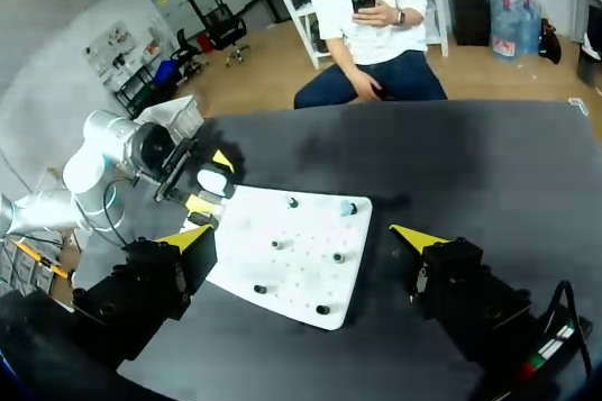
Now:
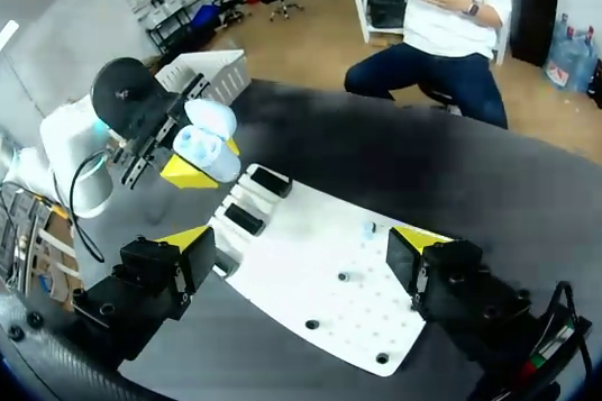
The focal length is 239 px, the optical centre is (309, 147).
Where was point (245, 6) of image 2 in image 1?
[201, 56]
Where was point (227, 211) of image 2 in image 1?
[190, 217]
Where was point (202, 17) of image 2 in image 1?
[163, 73]
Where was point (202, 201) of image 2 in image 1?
[175, 219]
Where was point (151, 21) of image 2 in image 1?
[115, 83]
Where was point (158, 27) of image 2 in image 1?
[123, 88]
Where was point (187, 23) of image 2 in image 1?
[149, 80]
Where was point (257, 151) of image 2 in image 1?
hidden
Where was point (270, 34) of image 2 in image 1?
[228, 79]
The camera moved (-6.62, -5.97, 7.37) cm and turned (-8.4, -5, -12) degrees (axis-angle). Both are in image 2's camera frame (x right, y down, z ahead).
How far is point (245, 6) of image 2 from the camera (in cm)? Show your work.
Same point in image 1: (201, 56)
Lens distortion: too large to triangulate
Depth by eye ≈ 415.3 cm
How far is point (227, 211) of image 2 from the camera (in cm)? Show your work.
Same point in image 1: (190, 217)
Lens distortion: too large to triangulate
Depth by eye ≈ 28.0 cm
